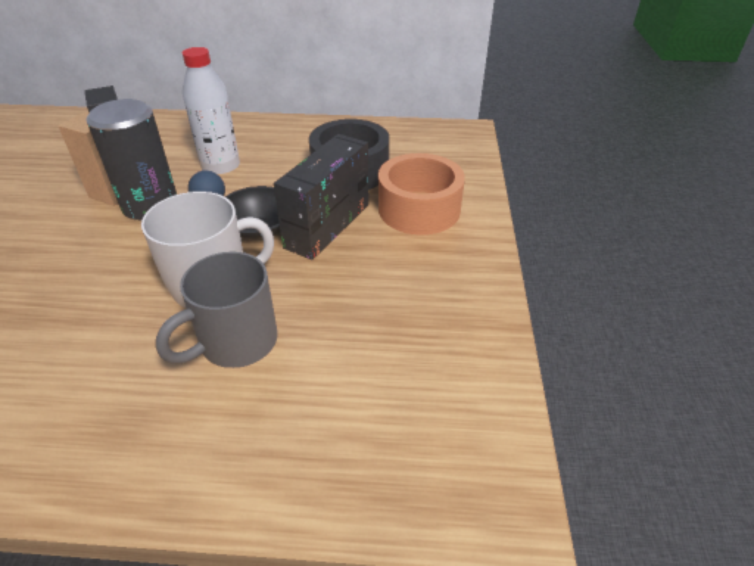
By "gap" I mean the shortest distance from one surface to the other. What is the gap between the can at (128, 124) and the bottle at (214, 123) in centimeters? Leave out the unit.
5.8
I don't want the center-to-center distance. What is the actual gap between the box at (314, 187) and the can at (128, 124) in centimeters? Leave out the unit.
15.5
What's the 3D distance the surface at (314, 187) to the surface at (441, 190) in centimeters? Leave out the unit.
19.1
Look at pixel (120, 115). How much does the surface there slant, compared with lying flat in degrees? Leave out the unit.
1
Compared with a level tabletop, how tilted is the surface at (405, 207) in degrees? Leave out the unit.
90
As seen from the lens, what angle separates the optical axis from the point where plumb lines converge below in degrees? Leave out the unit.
47
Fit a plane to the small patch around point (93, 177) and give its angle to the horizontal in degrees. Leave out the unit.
90
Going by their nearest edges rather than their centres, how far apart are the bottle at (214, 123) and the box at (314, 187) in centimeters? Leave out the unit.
15.7
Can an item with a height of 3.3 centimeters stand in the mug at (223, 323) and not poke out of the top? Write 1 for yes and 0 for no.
1
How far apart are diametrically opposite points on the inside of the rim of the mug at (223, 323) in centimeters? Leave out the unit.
6.6
